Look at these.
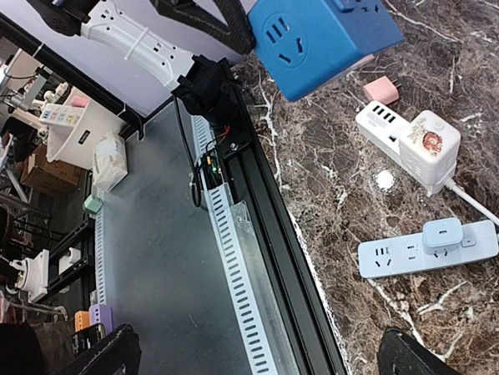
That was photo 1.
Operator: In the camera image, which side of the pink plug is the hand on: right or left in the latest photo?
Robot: Left.
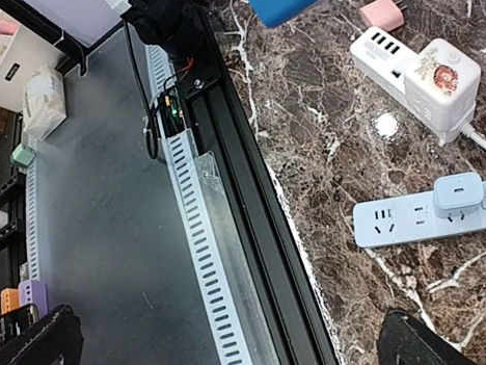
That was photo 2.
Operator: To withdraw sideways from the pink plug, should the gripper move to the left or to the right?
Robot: Left.
